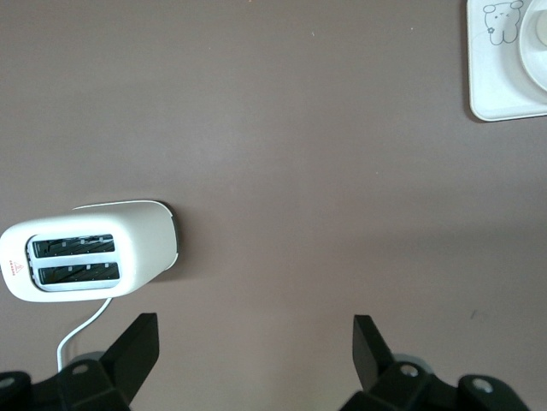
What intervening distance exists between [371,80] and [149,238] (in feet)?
1.484

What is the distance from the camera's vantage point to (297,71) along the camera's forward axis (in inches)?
22.59

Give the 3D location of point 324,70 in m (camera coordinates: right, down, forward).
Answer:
(0.083, -0.239, 0.570)

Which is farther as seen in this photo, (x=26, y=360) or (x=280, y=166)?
(x=26, y=360)

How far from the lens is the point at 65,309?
673 mm

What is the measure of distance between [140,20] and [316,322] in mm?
637

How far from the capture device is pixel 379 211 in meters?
0.593

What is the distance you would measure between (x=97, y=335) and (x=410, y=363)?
72.9 cm

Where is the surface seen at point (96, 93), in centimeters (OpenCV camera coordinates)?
(-33.4, -21.4, 60.9)

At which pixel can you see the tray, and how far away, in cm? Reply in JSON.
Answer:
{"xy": [489, 81], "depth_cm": 54.8}

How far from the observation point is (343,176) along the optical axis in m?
0.590

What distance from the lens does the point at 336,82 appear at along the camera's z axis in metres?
0.571

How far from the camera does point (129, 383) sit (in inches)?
4.95

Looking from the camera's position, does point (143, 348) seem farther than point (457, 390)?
Yes

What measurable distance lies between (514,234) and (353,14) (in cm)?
47.0

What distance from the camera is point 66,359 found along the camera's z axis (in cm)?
68.8

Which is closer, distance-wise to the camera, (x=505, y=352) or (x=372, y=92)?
(x=372, y=92)

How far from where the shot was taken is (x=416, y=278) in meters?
0.602
